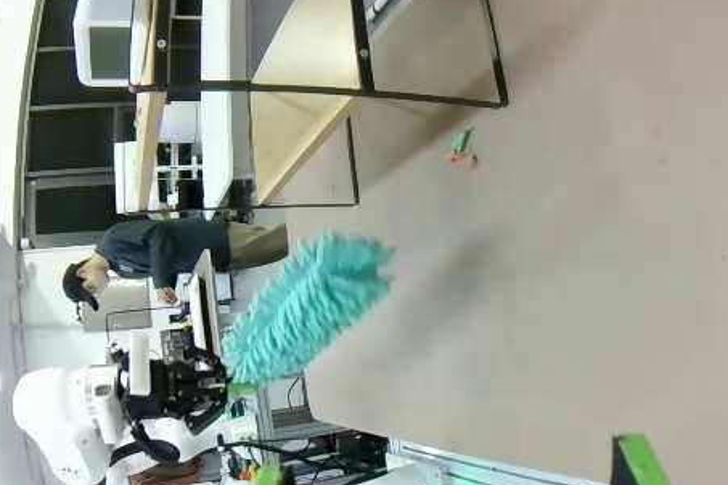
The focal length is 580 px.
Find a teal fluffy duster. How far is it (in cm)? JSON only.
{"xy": [327, 289], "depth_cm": 55.4}
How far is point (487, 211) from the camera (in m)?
0.619
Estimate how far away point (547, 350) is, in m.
0.554
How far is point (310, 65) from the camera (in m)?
0.585
